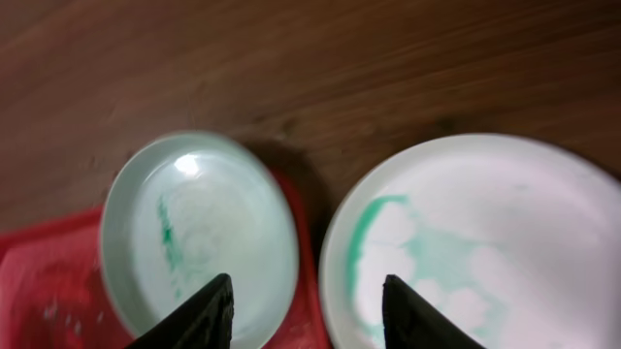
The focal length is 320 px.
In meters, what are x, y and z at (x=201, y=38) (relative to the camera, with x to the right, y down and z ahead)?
(-0.105, -0.133, 0.309)

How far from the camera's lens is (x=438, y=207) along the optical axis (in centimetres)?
21.2

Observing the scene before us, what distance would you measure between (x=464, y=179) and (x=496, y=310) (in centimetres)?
8.4

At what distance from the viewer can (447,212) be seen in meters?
0.210

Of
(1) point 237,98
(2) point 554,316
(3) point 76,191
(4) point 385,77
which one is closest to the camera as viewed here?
(2) point 554,316

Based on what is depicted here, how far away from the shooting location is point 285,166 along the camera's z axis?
26.1 cm

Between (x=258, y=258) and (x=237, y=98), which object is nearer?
(x=258, y=258)

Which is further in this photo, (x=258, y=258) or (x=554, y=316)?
(x=258, y=258)

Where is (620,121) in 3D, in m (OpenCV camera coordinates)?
(0.191, -0.031, 0.190)

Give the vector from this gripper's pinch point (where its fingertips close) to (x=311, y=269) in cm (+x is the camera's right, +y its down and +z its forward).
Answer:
(0.3, 3.7, 14.0)

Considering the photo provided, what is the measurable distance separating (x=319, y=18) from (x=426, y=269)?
21.7 centimetres

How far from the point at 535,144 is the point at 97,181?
1.273 ft

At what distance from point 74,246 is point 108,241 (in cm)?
9.0

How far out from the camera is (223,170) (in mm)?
259

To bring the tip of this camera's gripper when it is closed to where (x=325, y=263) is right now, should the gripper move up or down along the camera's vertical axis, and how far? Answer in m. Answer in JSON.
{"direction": "down", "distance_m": 0.028}

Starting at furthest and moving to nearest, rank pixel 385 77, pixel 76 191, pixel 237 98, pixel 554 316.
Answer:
pixel 76 191, pixel 237 98, pixel 385 77, pixel 554 316

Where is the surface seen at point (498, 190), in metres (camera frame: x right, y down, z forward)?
(0.122, 0.011, 0.200)

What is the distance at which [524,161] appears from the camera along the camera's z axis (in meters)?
0.191

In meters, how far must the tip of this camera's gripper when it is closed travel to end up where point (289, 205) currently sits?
0.149

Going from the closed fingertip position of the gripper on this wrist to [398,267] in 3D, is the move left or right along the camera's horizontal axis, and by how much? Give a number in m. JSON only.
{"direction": "right", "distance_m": 0.063}

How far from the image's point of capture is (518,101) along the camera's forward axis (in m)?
0.210

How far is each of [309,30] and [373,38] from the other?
0.057 m

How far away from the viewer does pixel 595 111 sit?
19.5cm

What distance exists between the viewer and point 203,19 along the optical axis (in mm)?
311

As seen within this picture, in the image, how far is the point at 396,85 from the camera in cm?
23.9

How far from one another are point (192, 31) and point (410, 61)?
21.6cm

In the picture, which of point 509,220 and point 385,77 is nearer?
point 509,220
